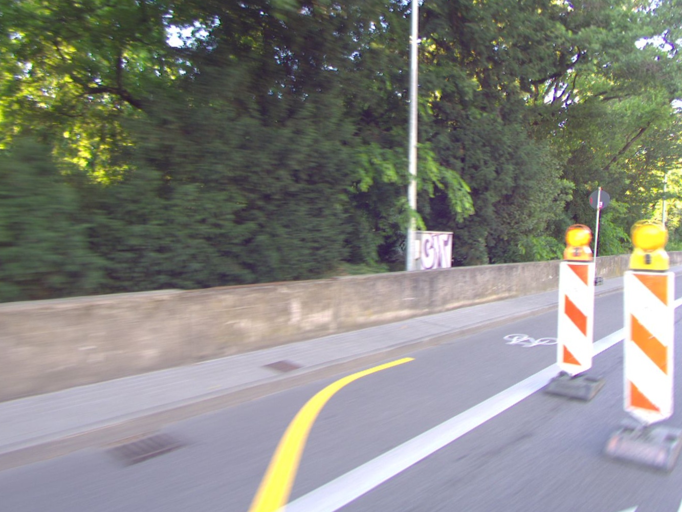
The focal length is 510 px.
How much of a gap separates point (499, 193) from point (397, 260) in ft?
9.73

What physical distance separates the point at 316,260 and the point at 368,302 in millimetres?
1721

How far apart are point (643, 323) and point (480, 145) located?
5413 mm

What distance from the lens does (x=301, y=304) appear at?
6828 mm

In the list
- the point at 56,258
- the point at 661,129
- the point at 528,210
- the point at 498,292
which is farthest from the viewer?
the point at 661,129

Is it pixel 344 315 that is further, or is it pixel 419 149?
pixel 419 149

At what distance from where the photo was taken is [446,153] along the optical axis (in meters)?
12.1

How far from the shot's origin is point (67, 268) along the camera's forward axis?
5.42m

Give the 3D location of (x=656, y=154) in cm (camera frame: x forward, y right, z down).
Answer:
(2744, 1675, -520)

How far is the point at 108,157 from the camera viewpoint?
7667 mm

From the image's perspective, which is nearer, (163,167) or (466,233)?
(163,167)

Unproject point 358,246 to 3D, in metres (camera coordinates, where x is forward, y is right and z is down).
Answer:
(11.22, 0.38, -0.22)

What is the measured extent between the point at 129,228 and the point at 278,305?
2135mm

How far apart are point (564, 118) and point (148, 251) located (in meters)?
16.9

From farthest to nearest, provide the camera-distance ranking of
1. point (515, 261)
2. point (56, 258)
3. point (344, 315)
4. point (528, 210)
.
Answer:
1. point (528, 210)
2. point (515, 261)
3. point (344, 315)
4. point (56, 258)

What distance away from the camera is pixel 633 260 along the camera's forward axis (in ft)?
69.4

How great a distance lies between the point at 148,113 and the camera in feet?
23.2

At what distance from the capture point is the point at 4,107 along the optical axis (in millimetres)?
14320

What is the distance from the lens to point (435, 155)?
1192 centimetres

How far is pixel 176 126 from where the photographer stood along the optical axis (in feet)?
23.2

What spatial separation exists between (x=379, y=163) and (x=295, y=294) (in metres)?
3.92

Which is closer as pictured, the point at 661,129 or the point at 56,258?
the point at 56,258

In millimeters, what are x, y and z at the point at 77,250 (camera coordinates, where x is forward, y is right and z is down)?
(6007, -3168, -65)
